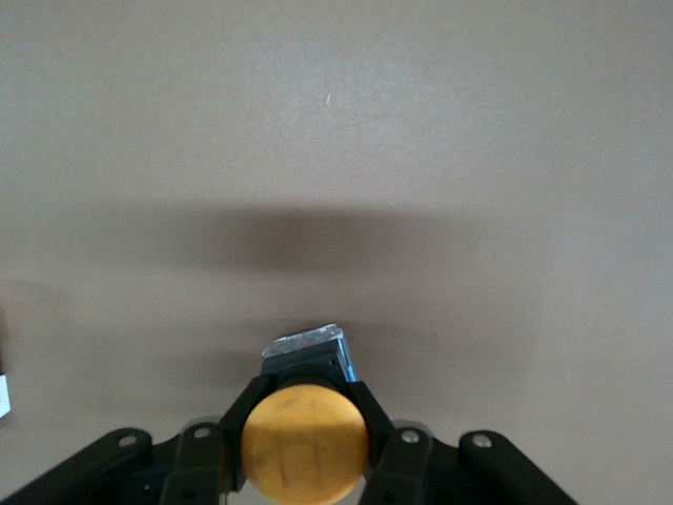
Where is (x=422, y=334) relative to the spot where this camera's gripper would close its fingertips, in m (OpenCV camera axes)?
(0.052, -0.020, 0.040)

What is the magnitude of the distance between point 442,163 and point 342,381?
0.108m

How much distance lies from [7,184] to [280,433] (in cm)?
17.8

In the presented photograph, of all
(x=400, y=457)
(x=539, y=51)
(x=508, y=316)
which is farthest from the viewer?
(x=508, y=316)

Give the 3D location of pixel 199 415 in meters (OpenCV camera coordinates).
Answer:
(-0.073, 0.084, 0.211)

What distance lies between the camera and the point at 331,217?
19.3 centimetres

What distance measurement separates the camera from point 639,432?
21.5cm

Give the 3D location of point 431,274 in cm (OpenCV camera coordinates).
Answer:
(4.5, 1.0, 19.8)

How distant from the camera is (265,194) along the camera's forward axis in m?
0.191

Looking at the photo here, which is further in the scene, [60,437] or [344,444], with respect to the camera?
[60,437]

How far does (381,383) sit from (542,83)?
0.162 m

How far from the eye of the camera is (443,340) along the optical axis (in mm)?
204

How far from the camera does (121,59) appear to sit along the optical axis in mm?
180

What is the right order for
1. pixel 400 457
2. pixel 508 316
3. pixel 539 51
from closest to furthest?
pixel 400 457
pixel 539 51
pixel 508 316

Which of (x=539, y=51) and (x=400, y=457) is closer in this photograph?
(x=400, y=457)

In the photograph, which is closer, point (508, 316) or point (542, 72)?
point (542, 72)

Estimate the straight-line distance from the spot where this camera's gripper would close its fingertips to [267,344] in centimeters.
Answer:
5.0

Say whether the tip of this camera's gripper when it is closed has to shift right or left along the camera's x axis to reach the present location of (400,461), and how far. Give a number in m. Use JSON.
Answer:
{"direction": "right", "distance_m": 0.026}

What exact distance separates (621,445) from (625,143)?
0.158 m

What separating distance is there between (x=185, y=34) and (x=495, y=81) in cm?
14.0

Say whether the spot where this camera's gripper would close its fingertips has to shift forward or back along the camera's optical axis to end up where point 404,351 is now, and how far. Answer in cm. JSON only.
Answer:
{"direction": "forward", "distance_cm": 4.2}

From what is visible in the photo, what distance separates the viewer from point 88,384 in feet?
0.680

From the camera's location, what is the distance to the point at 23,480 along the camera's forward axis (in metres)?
0.217

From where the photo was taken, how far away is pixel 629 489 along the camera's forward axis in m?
0.221

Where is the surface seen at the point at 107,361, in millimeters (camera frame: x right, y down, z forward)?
(-118, 54, 205)

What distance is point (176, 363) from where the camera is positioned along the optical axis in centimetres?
20.6
